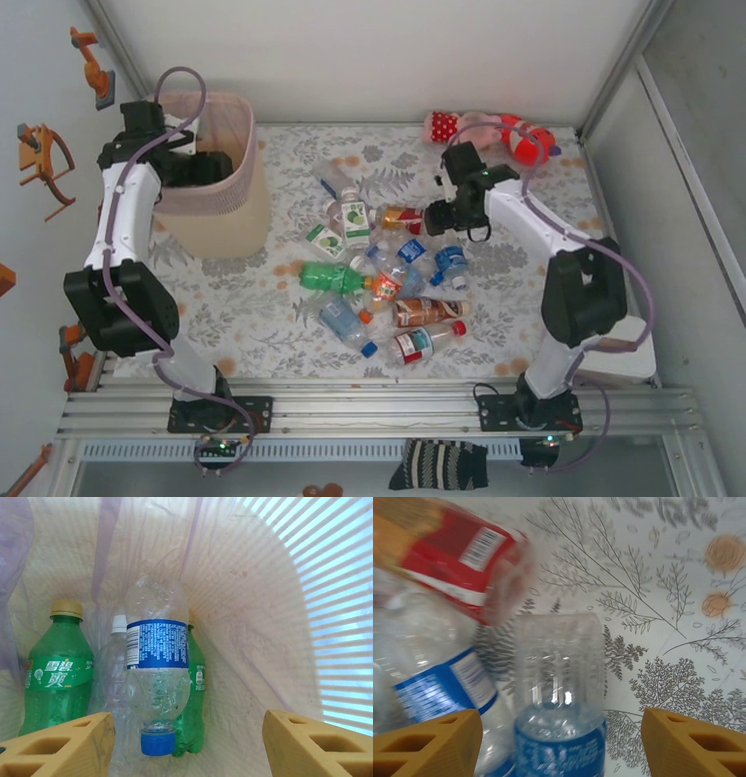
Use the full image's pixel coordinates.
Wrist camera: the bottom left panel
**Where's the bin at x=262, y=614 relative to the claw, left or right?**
right

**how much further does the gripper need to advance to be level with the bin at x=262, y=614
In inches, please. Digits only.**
3.6

